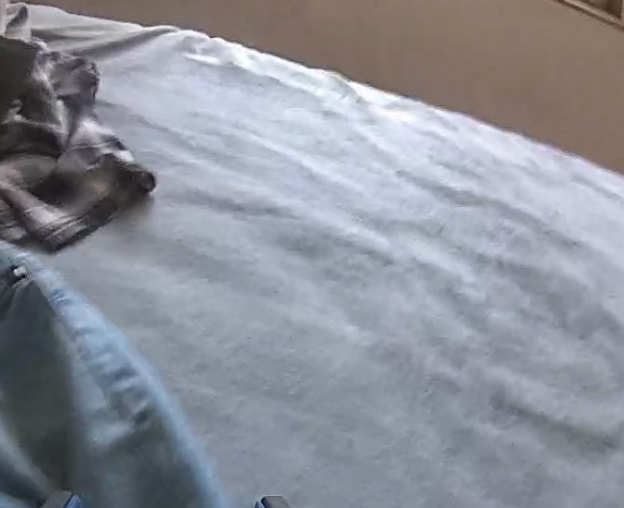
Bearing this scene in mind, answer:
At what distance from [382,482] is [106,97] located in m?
0.505

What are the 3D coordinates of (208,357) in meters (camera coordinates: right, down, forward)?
(-0.065, 0.065, 0.426)

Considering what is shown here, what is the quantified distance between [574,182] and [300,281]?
50.4 cm

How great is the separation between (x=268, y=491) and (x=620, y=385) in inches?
13.15

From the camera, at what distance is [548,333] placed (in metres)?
0.560

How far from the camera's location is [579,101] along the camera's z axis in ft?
4.971

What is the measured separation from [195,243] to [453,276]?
22.0 cm

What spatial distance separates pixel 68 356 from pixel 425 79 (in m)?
1.378

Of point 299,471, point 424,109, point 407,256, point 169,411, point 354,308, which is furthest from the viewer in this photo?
point 424,109

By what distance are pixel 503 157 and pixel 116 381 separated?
2.179ft

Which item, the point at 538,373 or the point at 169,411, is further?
the point at 538,373

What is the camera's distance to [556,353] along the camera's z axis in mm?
539

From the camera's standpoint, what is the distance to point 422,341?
502 millimetres

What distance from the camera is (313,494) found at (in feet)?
1.190

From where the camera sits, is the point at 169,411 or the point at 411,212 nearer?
the point at 169,411

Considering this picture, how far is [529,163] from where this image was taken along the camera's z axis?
862 mm

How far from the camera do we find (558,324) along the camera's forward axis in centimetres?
57.4

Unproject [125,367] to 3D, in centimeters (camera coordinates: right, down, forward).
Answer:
(-8.6, 5.2, 31.0)

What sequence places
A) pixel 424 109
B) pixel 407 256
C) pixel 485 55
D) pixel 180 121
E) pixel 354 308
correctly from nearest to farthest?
1. pixel 354 308
2. pixel 407 256
3. pixel 180 121
4. pixel 424 109
5. pixel 485 55

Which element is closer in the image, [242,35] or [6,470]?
[6,470]

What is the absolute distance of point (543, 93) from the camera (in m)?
1.526

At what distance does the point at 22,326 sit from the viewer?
0.343 metres

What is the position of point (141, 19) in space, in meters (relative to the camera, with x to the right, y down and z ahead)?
(-0.382, -0.567, 1.557)
